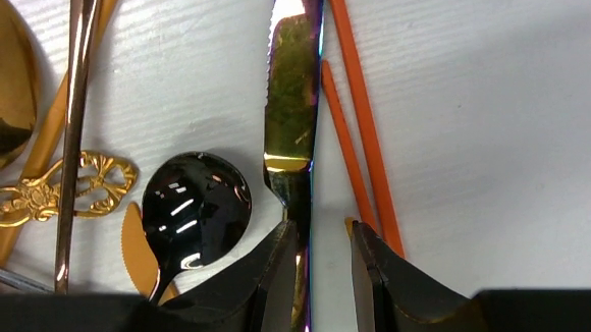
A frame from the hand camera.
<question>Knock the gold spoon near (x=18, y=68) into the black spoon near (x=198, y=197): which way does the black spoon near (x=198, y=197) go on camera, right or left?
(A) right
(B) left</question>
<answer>(A)</answer>
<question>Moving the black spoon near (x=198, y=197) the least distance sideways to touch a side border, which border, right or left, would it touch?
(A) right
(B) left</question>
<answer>(B)</answer>
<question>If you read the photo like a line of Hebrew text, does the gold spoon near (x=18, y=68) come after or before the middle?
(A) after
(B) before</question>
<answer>(A)</answer>
